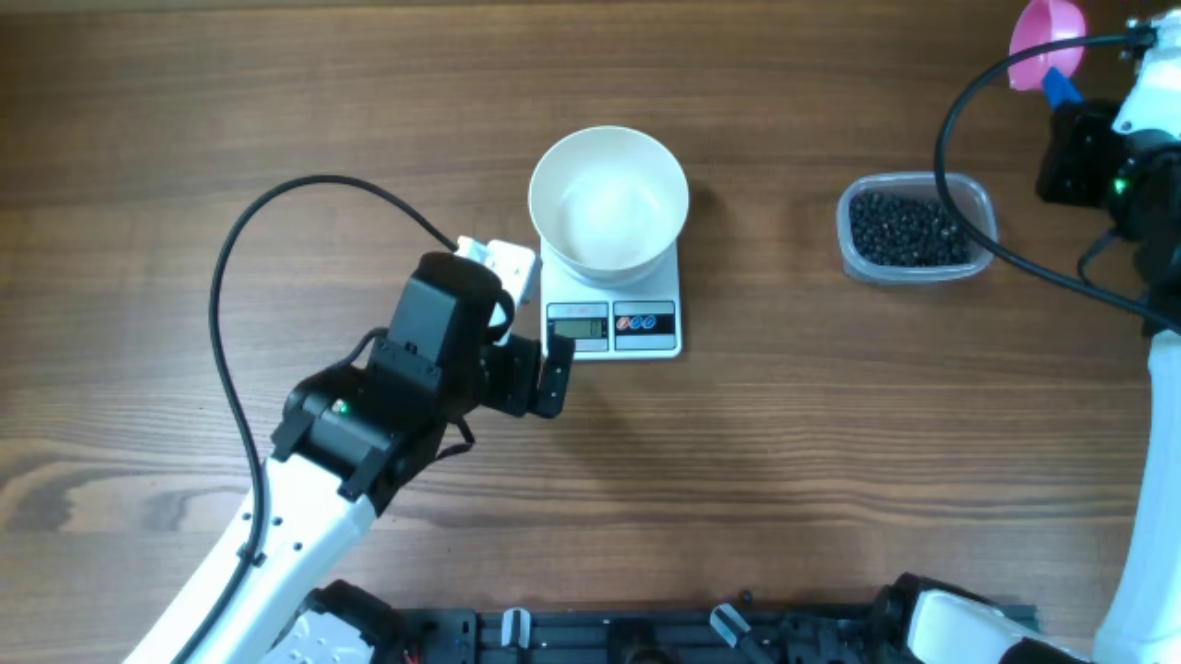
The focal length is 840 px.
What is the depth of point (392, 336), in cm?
53.4
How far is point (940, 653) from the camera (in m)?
0.62
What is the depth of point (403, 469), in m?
0.50
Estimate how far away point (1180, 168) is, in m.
0.50
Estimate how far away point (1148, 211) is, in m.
0.50
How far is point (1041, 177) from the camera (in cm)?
57.9
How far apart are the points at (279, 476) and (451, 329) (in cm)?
13.3
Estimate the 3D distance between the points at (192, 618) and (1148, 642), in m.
0.47
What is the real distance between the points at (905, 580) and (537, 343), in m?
0.38
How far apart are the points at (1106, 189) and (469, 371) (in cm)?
44.1
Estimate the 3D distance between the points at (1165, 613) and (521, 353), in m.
0.43
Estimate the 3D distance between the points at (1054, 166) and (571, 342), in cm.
36.1
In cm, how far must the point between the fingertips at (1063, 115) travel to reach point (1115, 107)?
8.6
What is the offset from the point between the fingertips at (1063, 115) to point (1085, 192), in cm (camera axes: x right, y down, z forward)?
-2.4, 7.1, -7.0
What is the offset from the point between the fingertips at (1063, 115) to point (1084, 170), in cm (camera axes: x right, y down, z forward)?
-3.1, 5.8, -7.9
